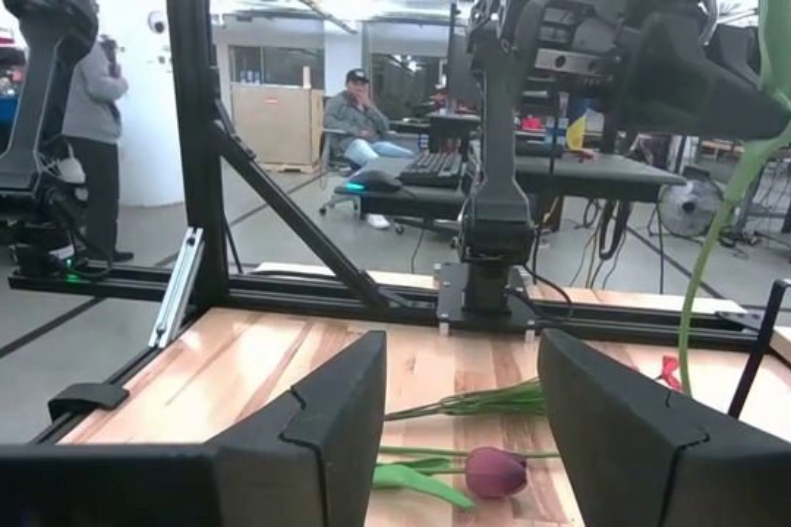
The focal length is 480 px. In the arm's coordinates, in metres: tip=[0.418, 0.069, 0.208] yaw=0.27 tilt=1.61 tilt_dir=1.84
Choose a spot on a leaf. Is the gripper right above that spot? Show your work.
Leaf: pixel (396, 476)
Going straight down, the gripper lands: below the picture
Offset right in the picture ≈ -0.006 m
Offset up in the picture ≈ 0.182 m
Picture right, in the arm's axes = (cos(yaw), sin(yaw)) = (cos(0.27), sin(0.27)) = (0.964, 0.267)
Picture up, in the arm's axes = (-sin(yaw), cos(yaw)) = (-0.267, 0.964)
Move = offset right × picture right + offset up × picture up = -0.006 × (0.964, 0.267) + 0.182 × (-0.267, 0.964) = (-0.054, 0.174) m
New position = tip + move = (0.418, 0.069) + (-0.054, 0.174) = (0.364, 0.243) m
Length of the move = √((-0.054)² + 0.174²) = 0.182 m
Lined up (within 0.02 m)? 0.182 ≥ 0.02, so no
